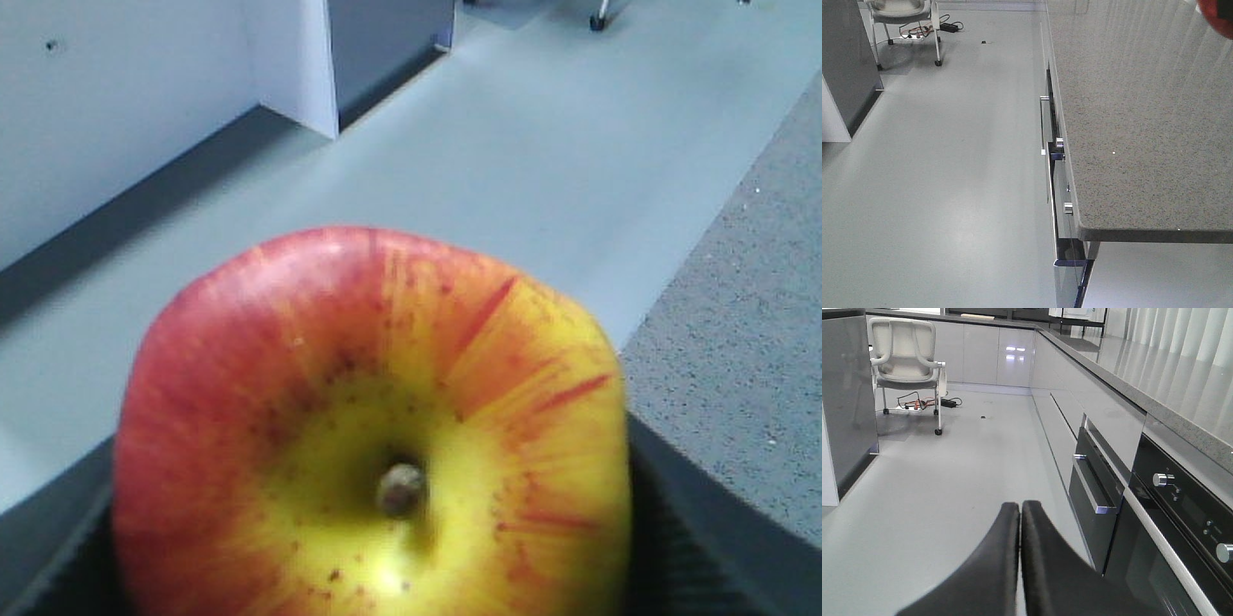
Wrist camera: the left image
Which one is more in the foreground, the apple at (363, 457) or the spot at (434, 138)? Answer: the apple at (363, 457)
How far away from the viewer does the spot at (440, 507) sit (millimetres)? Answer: around 73 millimetres
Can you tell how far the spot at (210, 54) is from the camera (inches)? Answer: around 81.8 inches
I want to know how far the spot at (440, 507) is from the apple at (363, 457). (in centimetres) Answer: around 0.9 centimetres
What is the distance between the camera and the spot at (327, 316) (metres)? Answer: around 0.081 metres
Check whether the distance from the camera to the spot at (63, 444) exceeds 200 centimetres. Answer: no
